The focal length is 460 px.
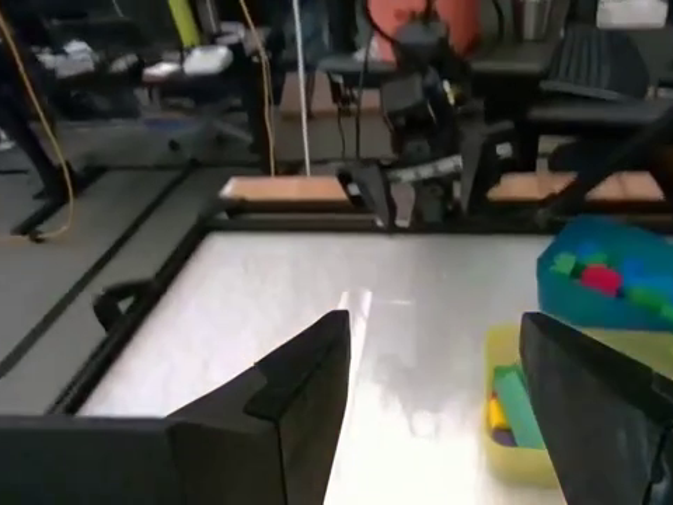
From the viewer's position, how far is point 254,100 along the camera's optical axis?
96.73 inches

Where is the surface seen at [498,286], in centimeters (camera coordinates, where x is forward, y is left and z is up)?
(54.7, -20.2, -4.3)

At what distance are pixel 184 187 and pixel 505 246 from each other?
8.419ft

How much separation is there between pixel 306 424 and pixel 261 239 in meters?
0.66

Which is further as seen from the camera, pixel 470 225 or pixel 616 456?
pixel 470 225

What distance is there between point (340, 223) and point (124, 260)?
194.8 cm

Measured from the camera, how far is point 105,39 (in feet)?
8.06

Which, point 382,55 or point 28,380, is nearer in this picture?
point 382,55

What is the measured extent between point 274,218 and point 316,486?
0.69m

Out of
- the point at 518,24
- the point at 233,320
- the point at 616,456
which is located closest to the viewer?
the point at 616,456

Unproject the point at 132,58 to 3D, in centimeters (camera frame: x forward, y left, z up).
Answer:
(234.2, 99.3, 95.4)

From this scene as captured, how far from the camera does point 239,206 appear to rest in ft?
2.60

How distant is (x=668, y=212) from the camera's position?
0.58 m

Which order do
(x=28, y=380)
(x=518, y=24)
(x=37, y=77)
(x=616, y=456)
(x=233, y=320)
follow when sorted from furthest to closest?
(x=37, y=77) → (x=28, y=380) → (x=518, y=24) → (x=233, y=320) → (x=616, y=456)

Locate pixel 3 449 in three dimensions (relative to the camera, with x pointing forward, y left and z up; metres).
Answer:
(0.039, 0.026, -0.016)

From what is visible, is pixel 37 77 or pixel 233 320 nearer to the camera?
pixel 233 320

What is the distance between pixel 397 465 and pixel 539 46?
784 mm

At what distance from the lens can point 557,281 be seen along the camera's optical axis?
46.3 cm

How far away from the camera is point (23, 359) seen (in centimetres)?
185.9

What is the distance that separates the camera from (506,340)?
1.348ft

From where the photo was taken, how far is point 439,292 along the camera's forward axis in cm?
55.9

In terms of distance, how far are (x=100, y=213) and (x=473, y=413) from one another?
2.78 metres

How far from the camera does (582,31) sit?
0.96 meters
